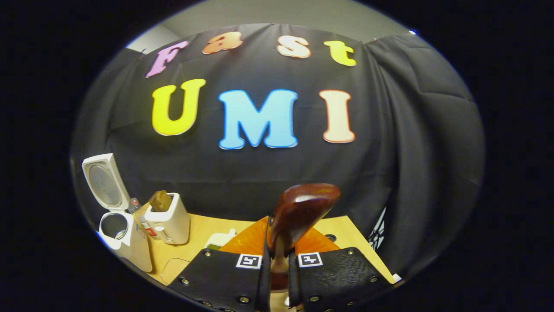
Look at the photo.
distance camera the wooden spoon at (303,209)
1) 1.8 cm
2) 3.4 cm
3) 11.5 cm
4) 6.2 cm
4

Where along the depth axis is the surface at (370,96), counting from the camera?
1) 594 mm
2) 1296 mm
1

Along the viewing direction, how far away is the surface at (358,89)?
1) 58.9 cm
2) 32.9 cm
1

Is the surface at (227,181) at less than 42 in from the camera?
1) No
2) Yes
2

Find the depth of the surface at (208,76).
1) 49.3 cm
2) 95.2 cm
1

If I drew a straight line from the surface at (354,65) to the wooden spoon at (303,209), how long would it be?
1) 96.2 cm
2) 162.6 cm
1

